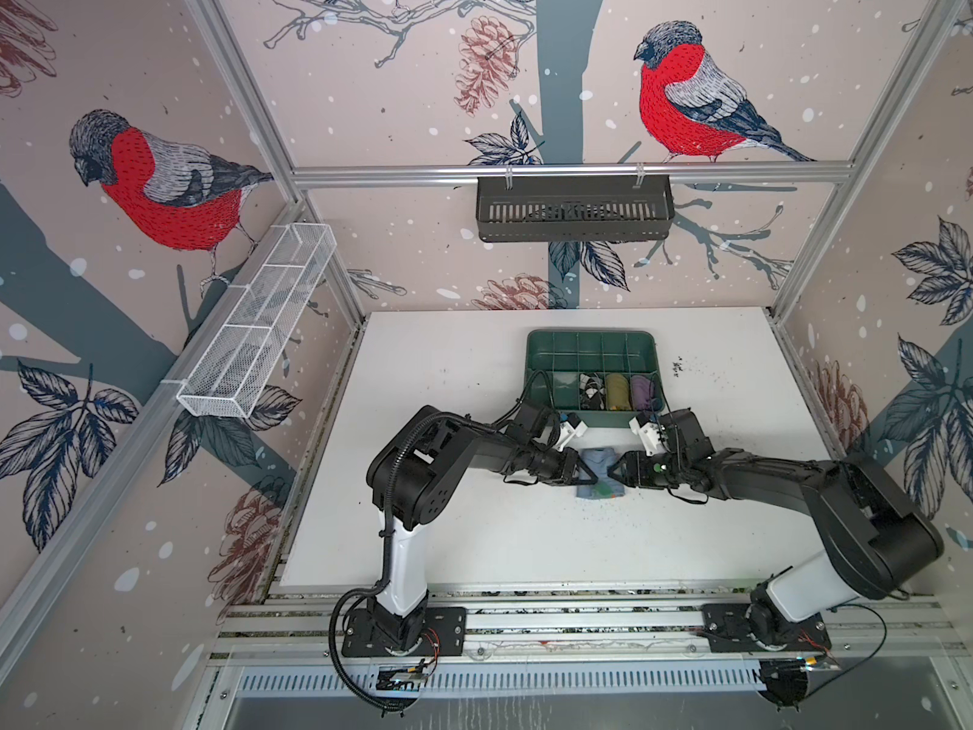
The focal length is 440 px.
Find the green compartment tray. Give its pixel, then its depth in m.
(632, 353), 1.129 m
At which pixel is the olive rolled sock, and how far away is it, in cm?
(618, 392), 98.6 cm
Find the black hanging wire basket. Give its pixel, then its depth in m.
(533, 208), 1.075 m
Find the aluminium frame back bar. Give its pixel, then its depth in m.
(816, 174), 0.936 m
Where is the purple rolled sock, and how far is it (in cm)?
(642, 387), 98.7 cm
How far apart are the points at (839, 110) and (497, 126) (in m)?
0.67
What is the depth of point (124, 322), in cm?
60.4
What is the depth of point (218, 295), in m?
0.76
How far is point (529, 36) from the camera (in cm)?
79.1
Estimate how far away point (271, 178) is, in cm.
91.1
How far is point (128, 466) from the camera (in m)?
0.56
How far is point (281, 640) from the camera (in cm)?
74.9
